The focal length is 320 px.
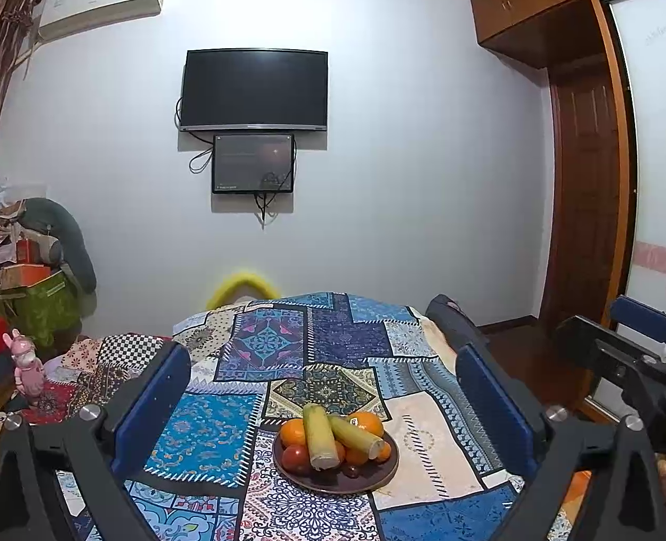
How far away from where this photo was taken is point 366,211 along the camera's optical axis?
5.615ft

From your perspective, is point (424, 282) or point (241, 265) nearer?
point (241, 265)

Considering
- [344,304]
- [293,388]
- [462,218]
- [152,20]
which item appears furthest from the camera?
[462,218]

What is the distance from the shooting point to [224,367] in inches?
26.92

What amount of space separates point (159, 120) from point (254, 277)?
38.26 inches

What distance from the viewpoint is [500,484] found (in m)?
0.353

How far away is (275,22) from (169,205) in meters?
1.139

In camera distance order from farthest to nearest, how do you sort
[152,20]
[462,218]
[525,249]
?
1. [525,249]
2. [462,218]
3. [152,20]

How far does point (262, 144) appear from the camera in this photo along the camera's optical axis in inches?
56.04

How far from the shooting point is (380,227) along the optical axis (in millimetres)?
1755

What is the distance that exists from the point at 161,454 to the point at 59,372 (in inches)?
29.15

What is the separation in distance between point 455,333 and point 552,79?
2034 millimetres

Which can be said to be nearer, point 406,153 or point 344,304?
point 344,304

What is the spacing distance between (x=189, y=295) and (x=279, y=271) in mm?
503

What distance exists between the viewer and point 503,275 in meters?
2.080

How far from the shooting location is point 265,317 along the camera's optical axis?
86.2 cm

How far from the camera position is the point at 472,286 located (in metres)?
2.024

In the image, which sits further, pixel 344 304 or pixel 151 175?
pixel 151 175

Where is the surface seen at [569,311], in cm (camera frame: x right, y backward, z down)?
(171.0, -186.2, 32.1)

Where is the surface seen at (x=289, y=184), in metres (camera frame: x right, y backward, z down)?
(-0.207, -1.505, -0.413)

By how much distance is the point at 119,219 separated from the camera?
4.575 ft

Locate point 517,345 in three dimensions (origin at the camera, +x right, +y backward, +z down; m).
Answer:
(1.331, -2.019, 0.561)

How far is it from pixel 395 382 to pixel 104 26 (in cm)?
221.1
